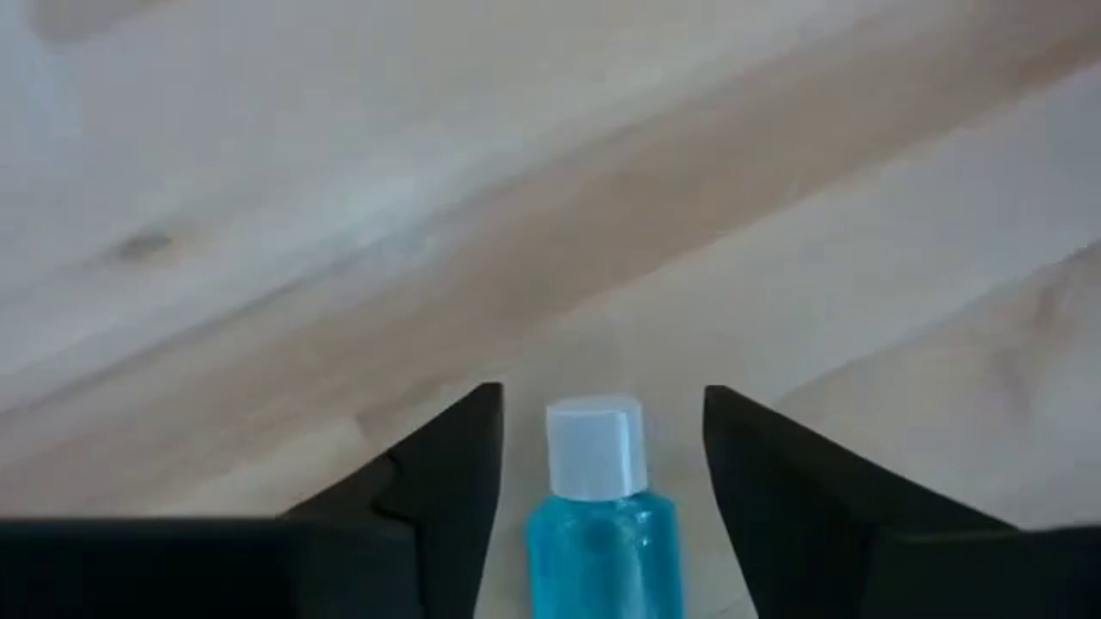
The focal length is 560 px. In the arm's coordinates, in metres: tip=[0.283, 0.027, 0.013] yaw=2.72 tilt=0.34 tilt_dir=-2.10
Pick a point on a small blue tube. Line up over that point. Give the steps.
Small blue tube: pixel (596, 527)
Going straight down, the gripper lands at: (589, 383)
Offset right in the picture: about 0.000 m
Offset up in the picture: about -0.029 m
Picture right, in the arm's axes = (cos(yaw), sin(yaw)) = (cos(2.72), sin(2.72)) = (-0.912, 0.409)
Picture up, in the arm's axes = (-sin(yaw), cos(yaw)) = (-0.409, -0.912)
Move = offset right * picture right + offset up * picture up = 0.000 * (-0.912, 0.409) + (-0.029) * (-0.409, -0.912) = (0.012, 0.026) m
Goal = tip + move = (0.283, 0.027) + (0.012, 0.026) = (0.295, 0.053) m
Distance to move = sqrt(0.012^2 + 0.026^2) = 0.029 m
Lined up before the move (within 0.02 m)? 0.029 >= 0.02, so no
